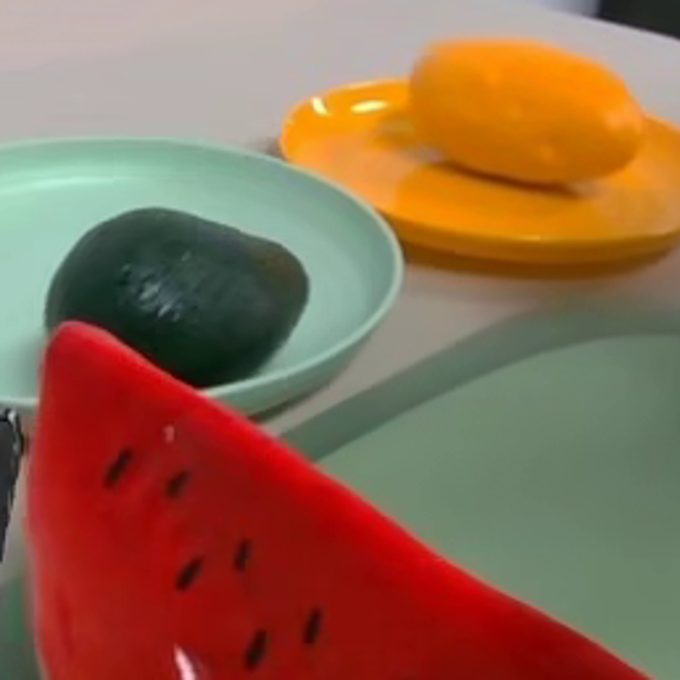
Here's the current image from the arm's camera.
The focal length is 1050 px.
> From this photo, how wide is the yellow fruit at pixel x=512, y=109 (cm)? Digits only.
5.8
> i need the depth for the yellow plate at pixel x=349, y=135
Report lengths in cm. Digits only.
48.2
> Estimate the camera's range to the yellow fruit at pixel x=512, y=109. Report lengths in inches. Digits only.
16.6
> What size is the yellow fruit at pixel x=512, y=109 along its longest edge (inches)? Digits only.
3.7
